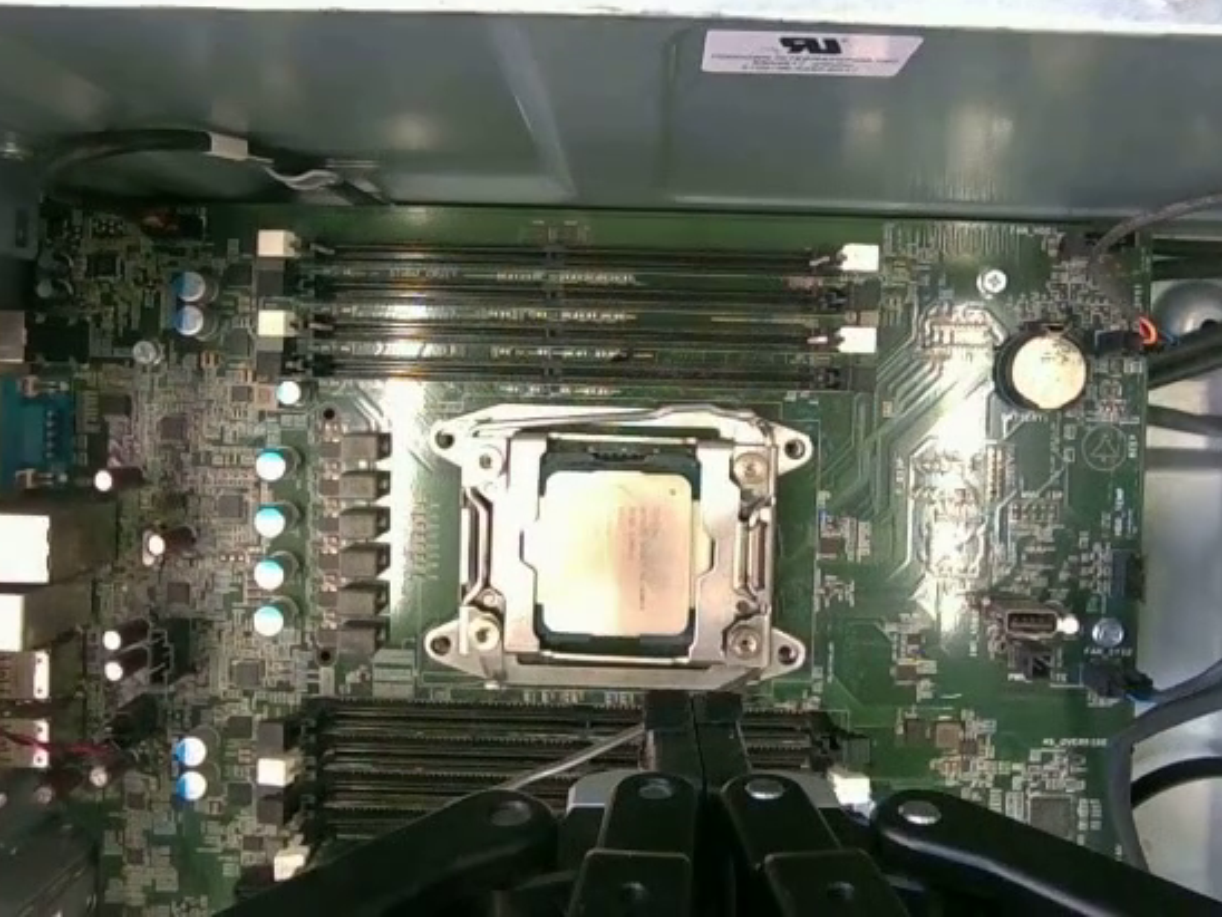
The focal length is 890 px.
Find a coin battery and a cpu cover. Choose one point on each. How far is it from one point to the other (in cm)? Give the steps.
Coin battery: pixel (1040, 371), depth ≈ 23.2 cm
Cpu cover: pixel (502, 561), depth ≈ 23.4 cm
Gap in the image plane ≈ 15.0 cm
Depth gap = 23.4 − 23.2 = 0.2 cm
Straight-line distance = √(gap in the image plane² + depth gap²) = √(15.0² + 0.2²) = 15.0 cm
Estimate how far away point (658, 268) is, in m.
0.24
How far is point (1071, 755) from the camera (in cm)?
24.1
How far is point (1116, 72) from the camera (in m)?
0.13
